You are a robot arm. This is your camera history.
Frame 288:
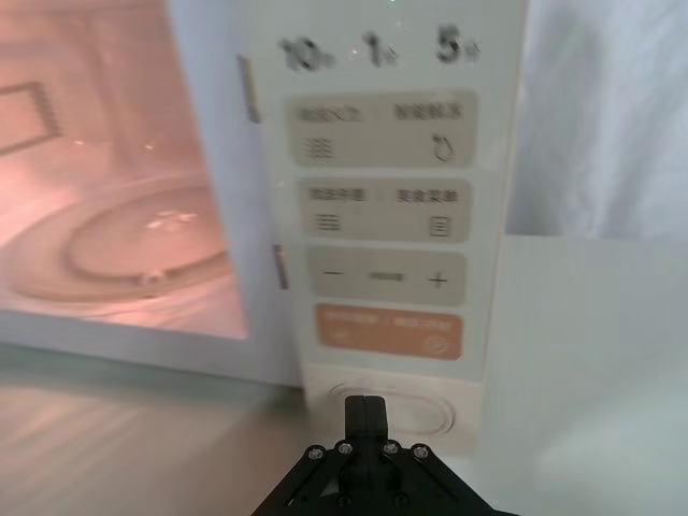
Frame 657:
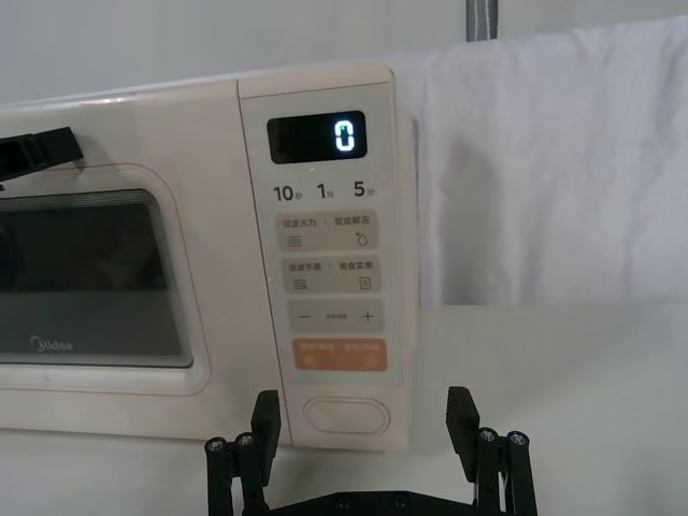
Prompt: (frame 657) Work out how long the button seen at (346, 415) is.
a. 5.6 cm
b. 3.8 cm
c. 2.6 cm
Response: a. 5.6 cm

